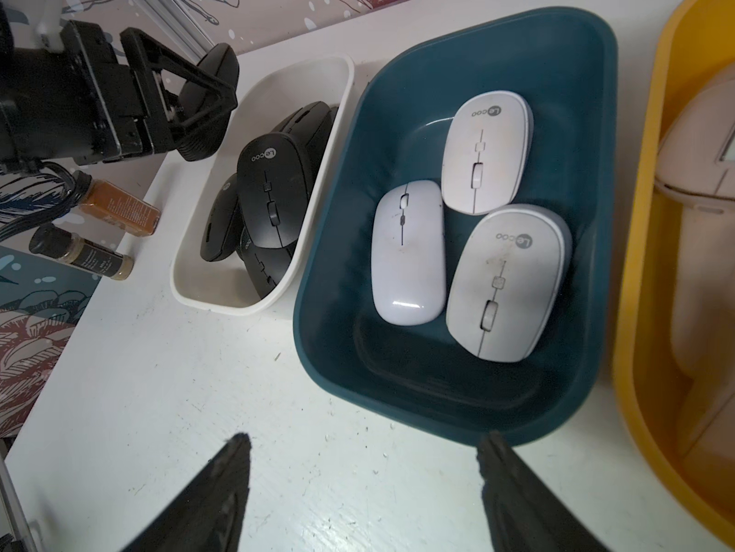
<question>How far does the camera sit from the surface at column 424, row 146?</question>
<answer>~28.1 cm.</answer>
<question>Please determine whether the surface at column 412, row 416 is closer to the camera than the surface at column 258, row 410.</question>
<answer>Yes.</answer>
<question>Nearer to camera: the surface at column 203, row 93, or the surface at column 634, row 387?</question>
<answer>The surface at column 634, row 387.</answer>
